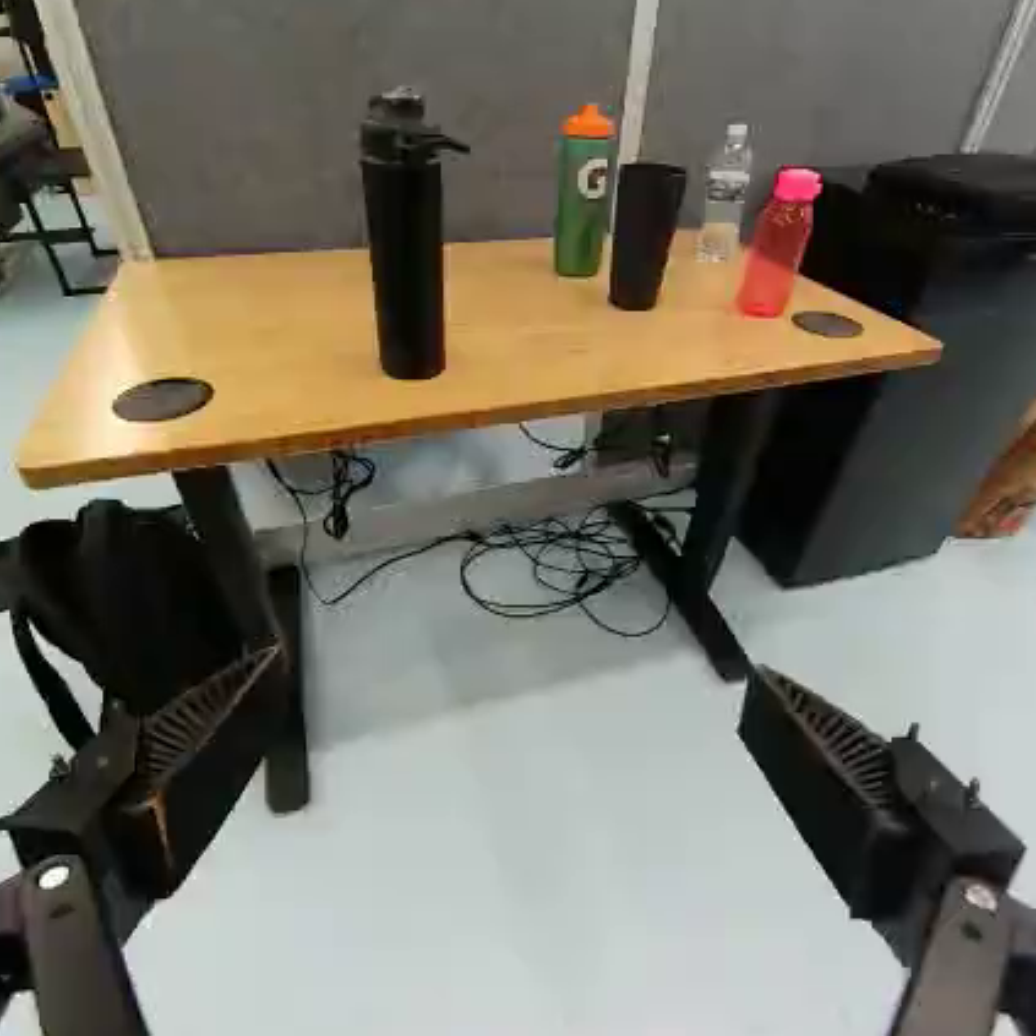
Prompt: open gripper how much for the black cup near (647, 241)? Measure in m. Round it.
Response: Something like 0.08 meters.

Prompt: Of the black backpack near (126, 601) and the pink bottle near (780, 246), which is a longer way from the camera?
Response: The black backpack is further away.

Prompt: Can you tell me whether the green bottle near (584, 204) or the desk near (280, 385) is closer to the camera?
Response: Looks like the desk.

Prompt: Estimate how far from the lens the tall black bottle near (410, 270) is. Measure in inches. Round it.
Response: Estimated at 22 inches.

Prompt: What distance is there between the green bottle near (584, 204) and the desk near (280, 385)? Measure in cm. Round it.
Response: Roughly 54 centimeters in a straight line.

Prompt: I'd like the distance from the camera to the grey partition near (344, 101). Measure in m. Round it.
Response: Around 0.91 meters.

